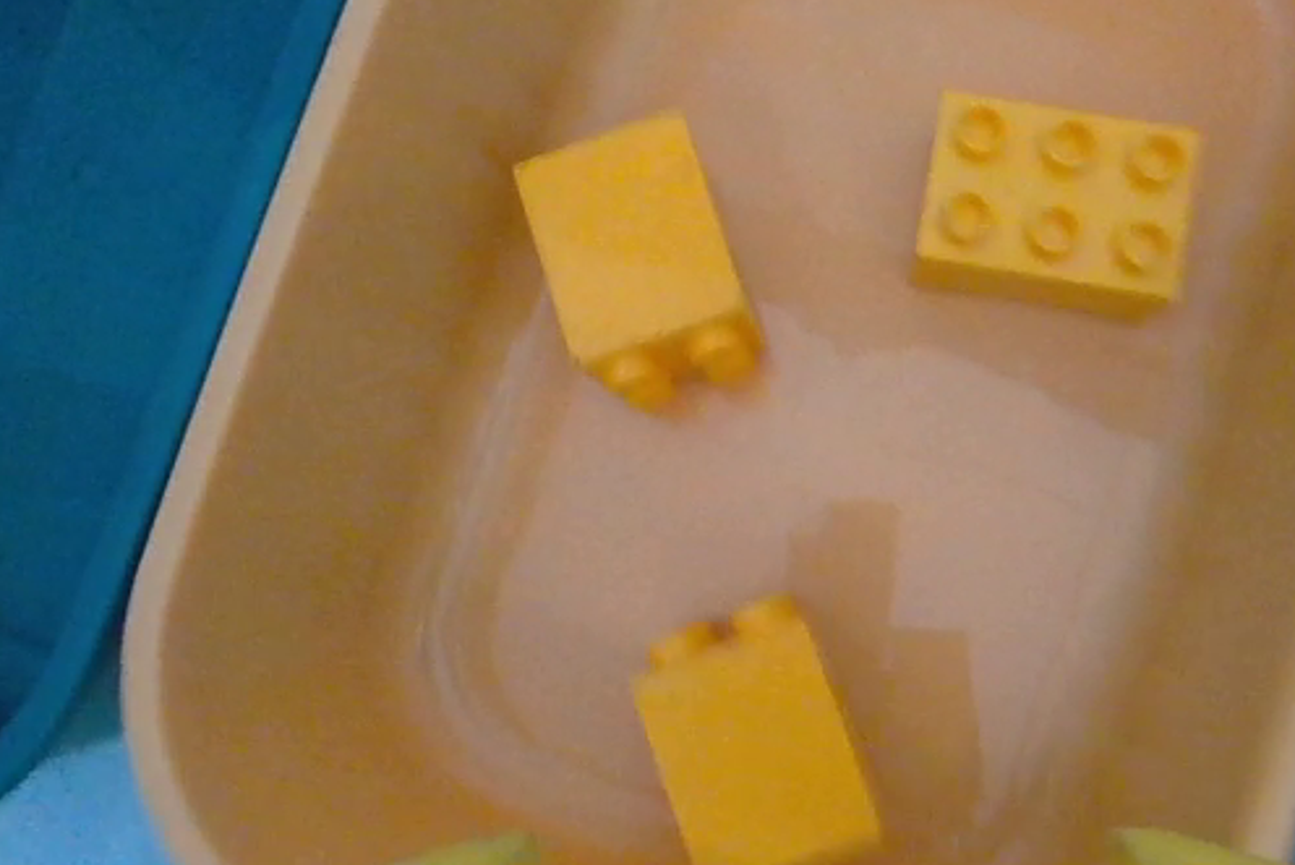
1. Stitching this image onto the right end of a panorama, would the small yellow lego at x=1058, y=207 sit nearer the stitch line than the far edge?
No.
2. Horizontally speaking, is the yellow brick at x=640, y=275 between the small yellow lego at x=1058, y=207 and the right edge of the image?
No.
